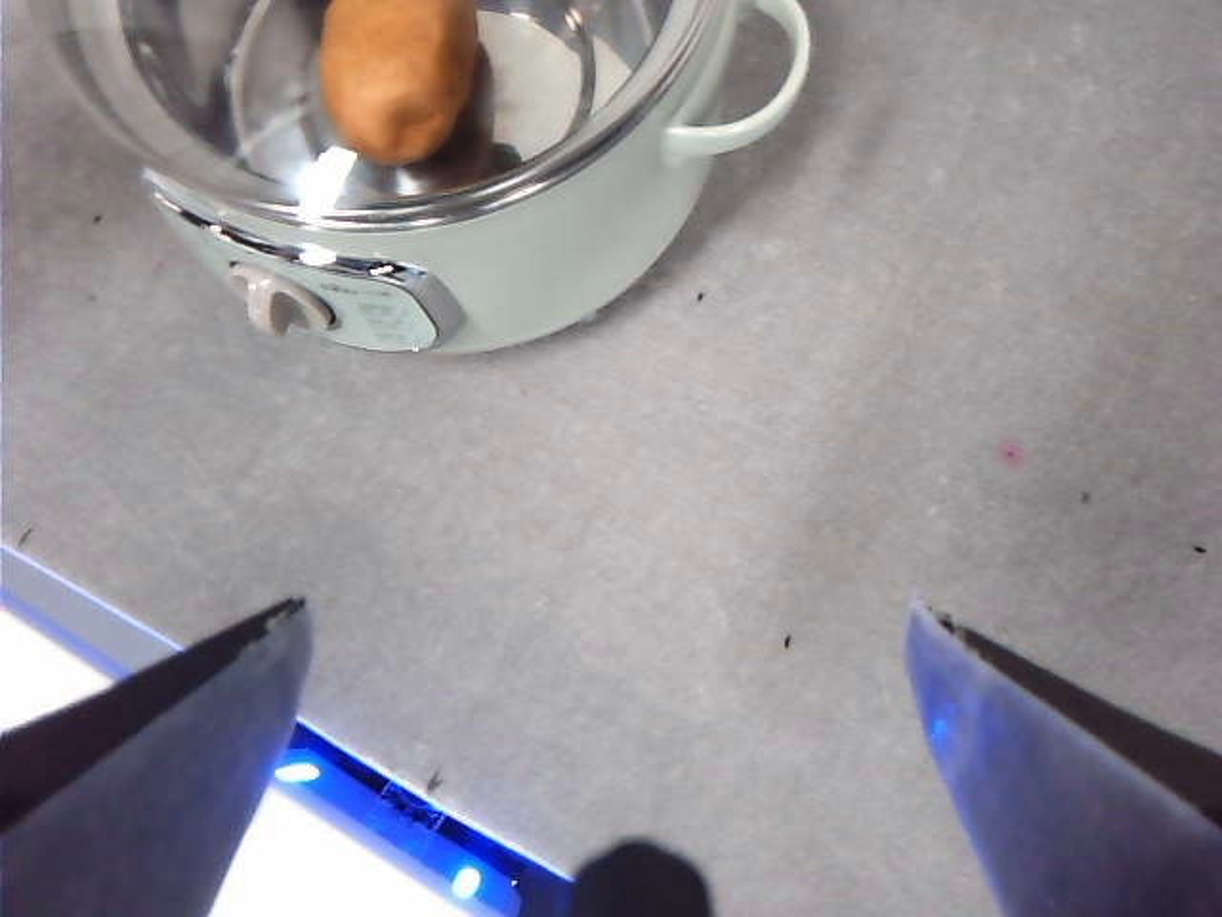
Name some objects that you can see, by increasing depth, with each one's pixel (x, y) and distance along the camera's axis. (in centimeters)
1. light green electric pot: [581, 151]; 28.3 cm
2. brown bread roll: [398, 75]; 32.4 cm

